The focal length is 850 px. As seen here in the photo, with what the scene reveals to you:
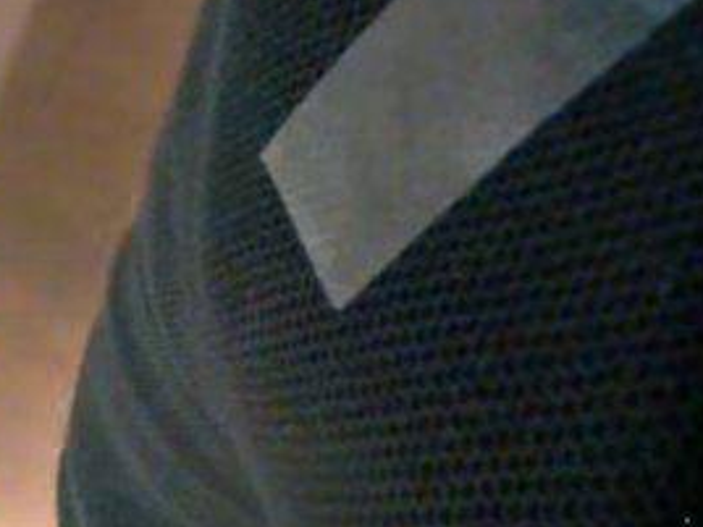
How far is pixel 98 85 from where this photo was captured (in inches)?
29.59

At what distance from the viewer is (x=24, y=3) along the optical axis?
2.819 feet

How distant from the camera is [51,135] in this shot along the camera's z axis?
0.779 m

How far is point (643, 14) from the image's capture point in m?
0.057

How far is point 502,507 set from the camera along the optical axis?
0.060m

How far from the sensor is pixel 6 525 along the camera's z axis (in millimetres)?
681

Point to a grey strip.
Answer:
[518, 27]

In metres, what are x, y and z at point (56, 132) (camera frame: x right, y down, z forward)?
(-0.253, -0.114, 0.774)

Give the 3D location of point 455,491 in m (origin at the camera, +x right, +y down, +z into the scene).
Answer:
(0.008, 0.017, 0.063)

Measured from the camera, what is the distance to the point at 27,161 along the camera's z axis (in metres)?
0.791

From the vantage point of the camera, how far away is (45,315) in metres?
0.717
